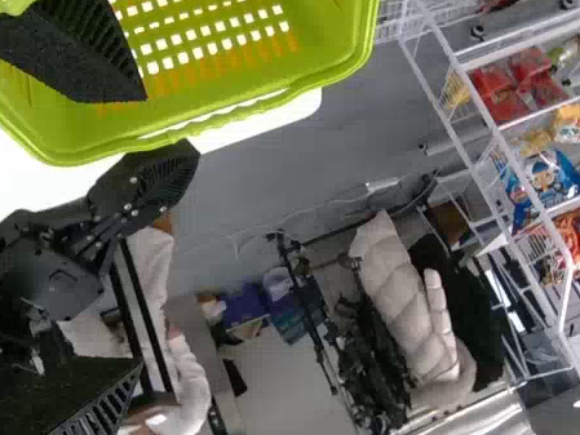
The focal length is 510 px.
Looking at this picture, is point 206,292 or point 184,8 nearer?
point 184,8

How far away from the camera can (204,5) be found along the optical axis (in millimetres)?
417

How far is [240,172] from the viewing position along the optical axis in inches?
102.56

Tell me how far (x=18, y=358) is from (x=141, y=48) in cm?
25.1

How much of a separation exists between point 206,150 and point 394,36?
1.224 m

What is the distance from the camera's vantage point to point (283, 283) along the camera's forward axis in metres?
4.205

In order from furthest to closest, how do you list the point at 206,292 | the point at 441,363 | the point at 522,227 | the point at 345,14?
the point at 206,292, the point at 441,363, the point at 522,227, the point at 345,14

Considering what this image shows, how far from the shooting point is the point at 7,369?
1.170 ft

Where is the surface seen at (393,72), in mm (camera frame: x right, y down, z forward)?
(470, -657, 2289)

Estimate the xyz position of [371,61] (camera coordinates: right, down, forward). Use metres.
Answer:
(0.347, -0.665, 2.153)

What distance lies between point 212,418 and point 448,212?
7.706ft

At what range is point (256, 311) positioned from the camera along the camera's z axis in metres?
4.226

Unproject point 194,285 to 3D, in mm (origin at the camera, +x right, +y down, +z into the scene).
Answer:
(-705, 510, 3812)

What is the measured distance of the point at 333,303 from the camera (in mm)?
3274

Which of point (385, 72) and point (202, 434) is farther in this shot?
point (202, 434)

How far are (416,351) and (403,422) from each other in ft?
1.496

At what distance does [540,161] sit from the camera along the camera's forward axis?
152.9cm

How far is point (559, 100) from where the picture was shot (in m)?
1.572

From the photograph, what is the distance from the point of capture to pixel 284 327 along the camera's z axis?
4361 millimetres

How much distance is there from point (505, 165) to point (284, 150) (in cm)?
127.0

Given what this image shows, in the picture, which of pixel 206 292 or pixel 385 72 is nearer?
pixel 385 72

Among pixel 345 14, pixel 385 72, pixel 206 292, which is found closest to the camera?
pixel 345 14

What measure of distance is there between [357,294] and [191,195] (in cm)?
132.5
